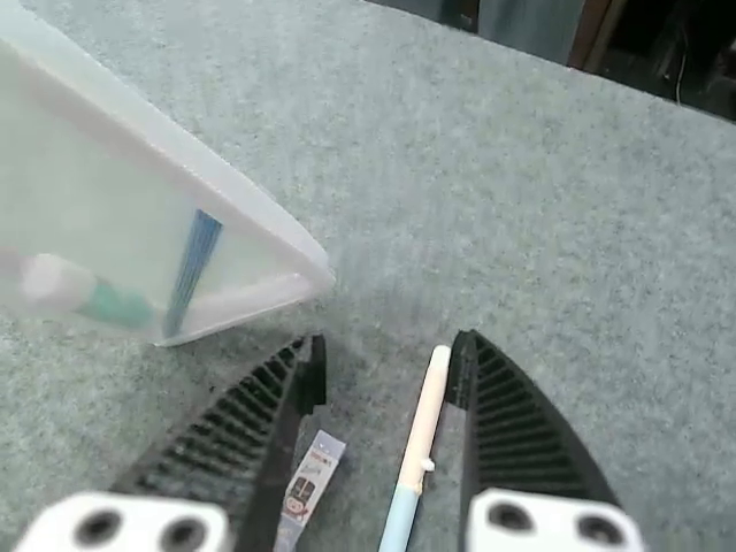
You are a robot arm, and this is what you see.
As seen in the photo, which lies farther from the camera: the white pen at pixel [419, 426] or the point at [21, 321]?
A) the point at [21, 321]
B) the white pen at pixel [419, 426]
A
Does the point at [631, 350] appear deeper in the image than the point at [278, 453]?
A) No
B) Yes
B
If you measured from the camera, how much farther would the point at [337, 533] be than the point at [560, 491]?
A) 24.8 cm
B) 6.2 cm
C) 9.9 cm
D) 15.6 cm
D
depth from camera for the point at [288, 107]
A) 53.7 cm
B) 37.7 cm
B
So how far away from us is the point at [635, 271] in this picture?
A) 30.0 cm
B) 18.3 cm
A
